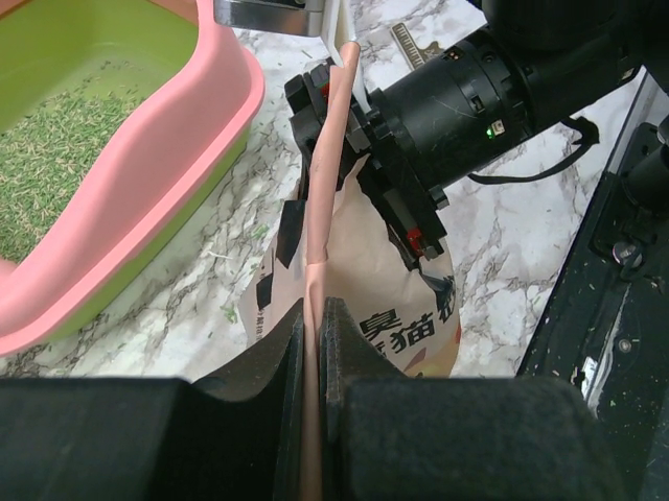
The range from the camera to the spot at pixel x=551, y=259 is 0.424 m.
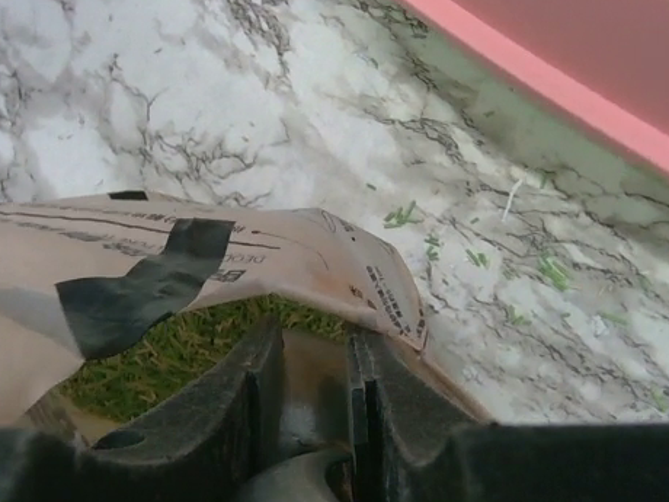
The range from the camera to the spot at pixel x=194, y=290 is 0.132 m.
